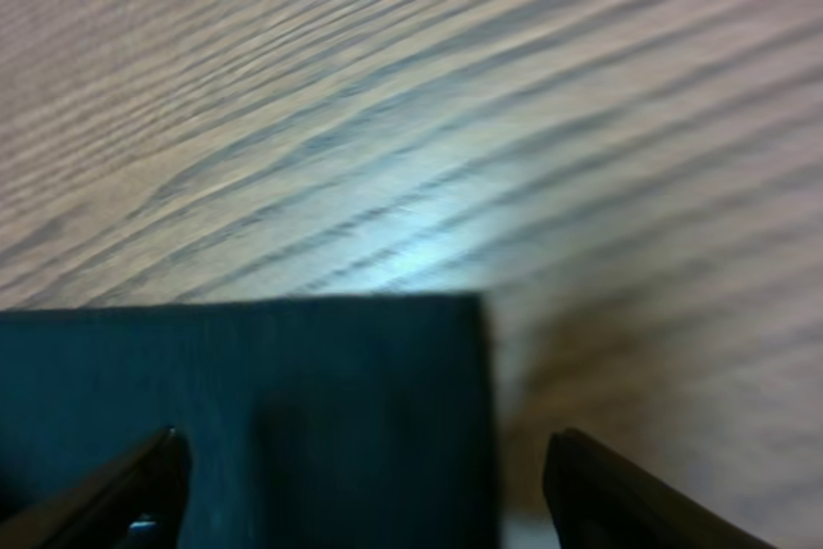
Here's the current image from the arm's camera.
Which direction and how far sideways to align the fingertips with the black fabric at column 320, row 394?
Left 0.4 in.

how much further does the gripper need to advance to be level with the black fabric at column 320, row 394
1.0 in.

